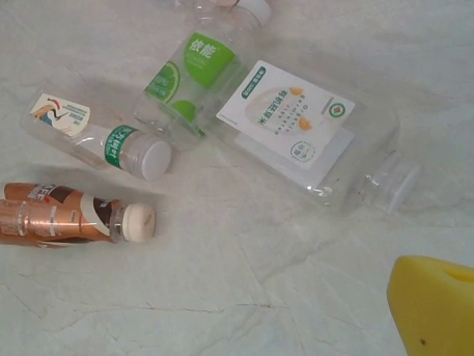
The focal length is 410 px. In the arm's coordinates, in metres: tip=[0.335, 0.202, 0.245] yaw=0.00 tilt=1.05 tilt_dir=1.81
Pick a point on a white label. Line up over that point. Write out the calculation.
White label: at (297, 130)
Going straight down, the gripper lands at: (314, 340)
Error right in the picture ≈ 0.018 m (measured in the arm's xy plane; from this camera angle, the point appears left of the landing spot)
Error up in the picture ≈ 0.133 m
Picture right, in the arm's axes = (cos(yaw), sin(yaw)) = (cos(0.00), sin(0.00)) = (1.000, 0.000)
Picture up, in the arm's axes = (-sin(yaw), cos(yaw)) = (0.000, 1.000)
Move = error right × picture right + error up × picture up = 0.018 × (1.000, 0.000) + 0.133 × (0.000, 1.000) = (0.018, 0.133) m
Goal = tip + move = (0.335, 0.202) + (0.018, 0.133) = (0.353, 0.335) m
Distance to move = √(0.018² + 0.133²) = 0.134 m
Lined up already (within 0.02 m)? 0.134 ≥ 0.02, so no
